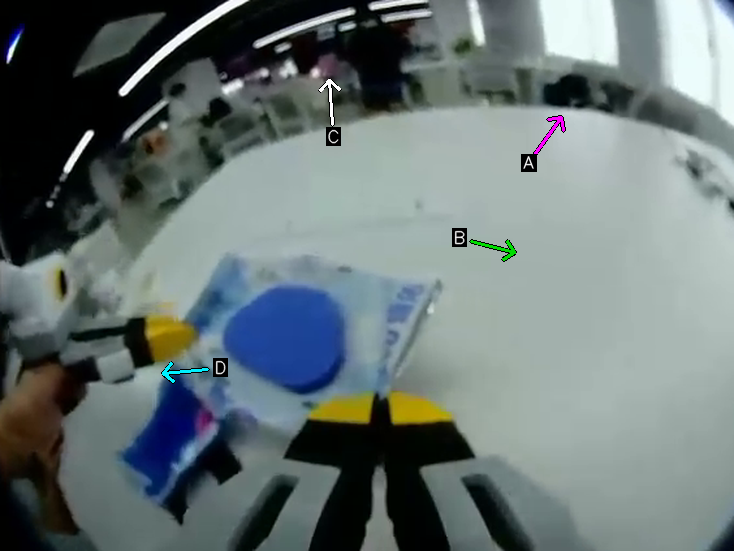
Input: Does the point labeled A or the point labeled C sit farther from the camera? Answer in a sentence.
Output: From the camera's viewpoint, the farther of the point labeled A and the point labeled C is the point labeled C.
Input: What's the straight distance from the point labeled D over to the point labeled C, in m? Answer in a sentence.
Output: The point labeled D and the point labeled C sit about 3.338 metres from each other.
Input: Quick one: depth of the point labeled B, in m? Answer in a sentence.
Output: The z-distance from the camera to the point labeled B is 0.263 metres.
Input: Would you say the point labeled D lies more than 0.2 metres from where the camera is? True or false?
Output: true
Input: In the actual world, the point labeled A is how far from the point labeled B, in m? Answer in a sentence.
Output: The distance from the point labeled A to the point labeled B is 0.638 metres.
